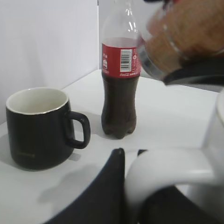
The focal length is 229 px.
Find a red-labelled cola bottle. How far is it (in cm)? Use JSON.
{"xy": [119, 84], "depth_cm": 35.1}
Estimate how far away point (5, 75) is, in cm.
40.3
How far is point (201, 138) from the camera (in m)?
0.409
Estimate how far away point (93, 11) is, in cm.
62.0
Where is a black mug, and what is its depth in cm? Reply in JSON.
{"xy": [38, 128], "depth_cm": 29.5}
